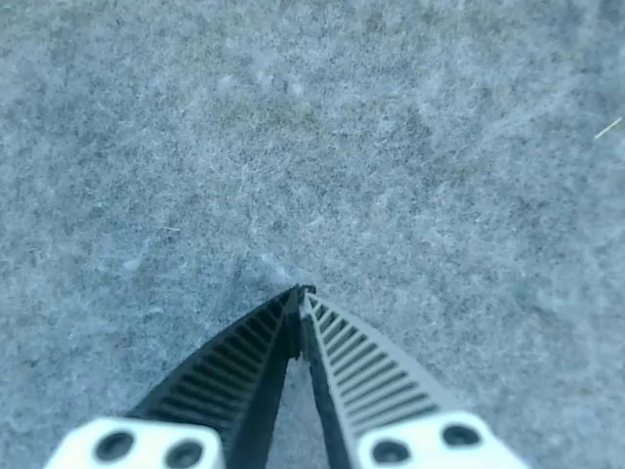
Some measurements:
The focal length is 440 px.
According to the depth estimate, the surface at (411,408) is 80 millimeters from the camera.
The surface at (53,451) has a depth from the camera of 148 millimeters.
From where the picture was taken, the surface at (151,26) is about 154 millimeters away.
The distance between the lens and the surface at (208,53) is 149 millimeters.
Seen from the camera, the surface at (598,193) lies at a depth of 123 millimeters.
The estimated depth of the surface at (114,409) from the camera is 145 millimeters.
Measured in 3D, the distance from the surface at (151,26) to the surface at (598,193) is 152 millimeters.
